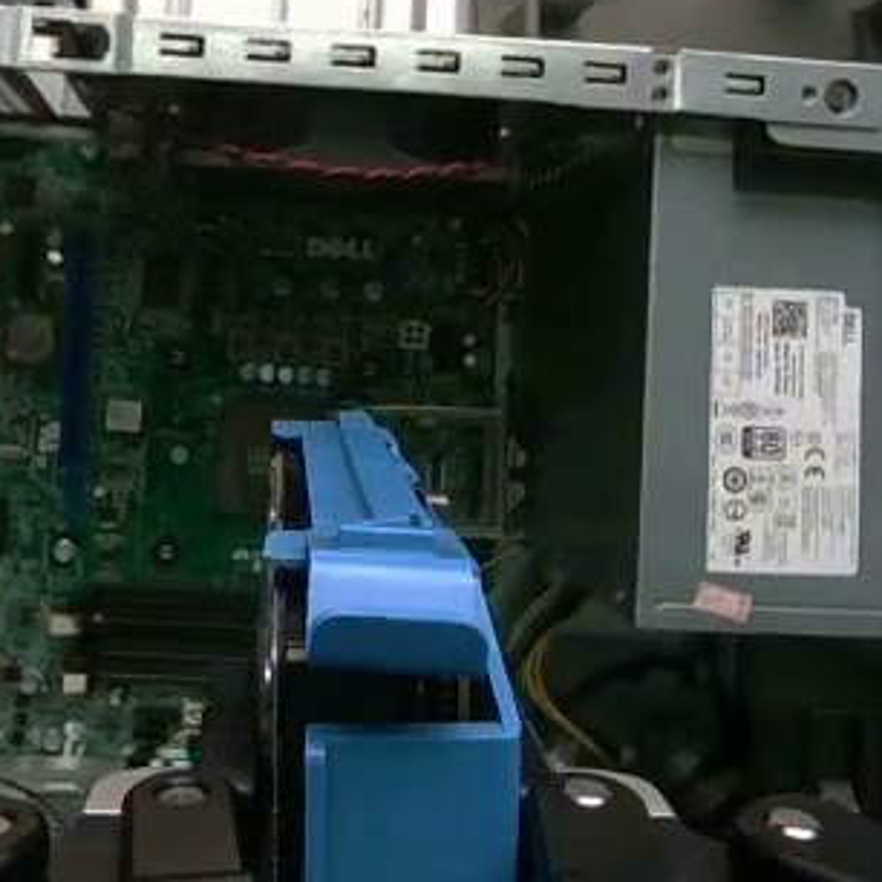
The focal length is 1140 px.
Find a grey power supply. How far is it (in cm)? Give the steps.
Location: (785, 404)
Opposite edges: (716, 627), (735, 155)
Size in the image = √((735 − 716)² + (627 − 155)²) = 472 px
Real size ≈ 12.9 cm
Distance from the camera = focal length × real size ÷ size in the image = 1140 × 12.9 ÷ 472 = 31.2 cm
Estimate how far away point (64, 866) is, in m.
0.104
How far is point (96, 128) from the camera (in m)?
0.440
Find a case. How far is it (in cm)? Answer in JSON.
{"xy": [324, 59], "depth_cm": 29.3}
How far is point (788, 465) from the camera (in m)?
0.310
